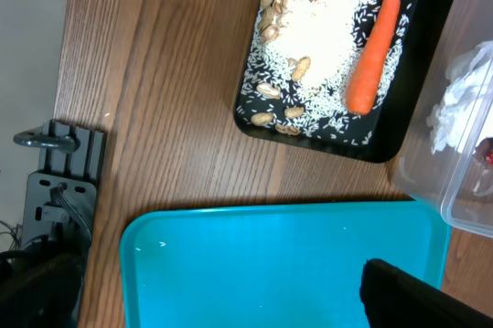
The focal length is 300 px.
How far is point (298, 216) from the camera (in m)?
0.37
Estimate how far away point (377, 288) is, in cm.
8.7
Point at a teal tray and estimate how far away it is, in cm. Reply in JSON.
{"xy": [248, 268], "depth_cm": 37.8}
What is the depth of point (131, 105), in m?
0.32
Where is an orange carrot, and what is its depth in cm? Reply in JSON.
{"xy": [363, 86], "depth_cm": 31.0}
